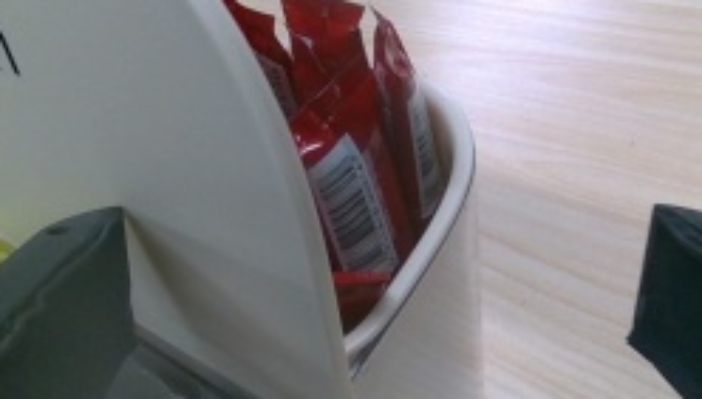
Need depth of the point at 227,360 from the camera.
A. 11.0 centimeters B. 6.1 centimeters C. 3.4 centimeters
A
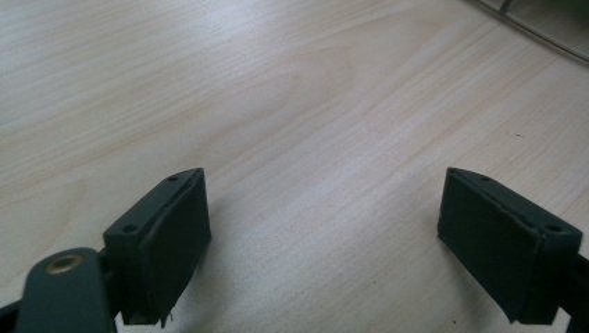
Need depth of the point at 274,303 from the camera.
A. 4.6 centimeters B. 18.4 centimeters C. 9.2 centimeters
C
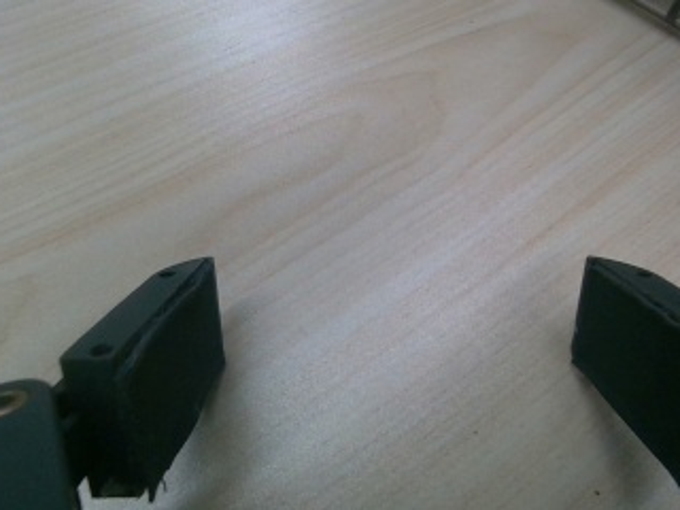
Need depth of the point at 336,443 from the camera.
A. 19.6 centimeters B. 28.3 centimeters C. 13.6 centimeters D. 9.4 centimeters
D
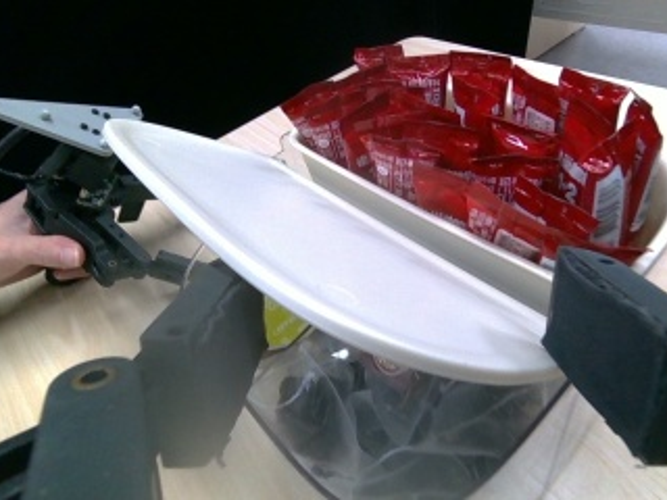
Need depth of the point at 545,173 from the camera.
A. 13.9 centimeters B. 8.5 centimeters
A
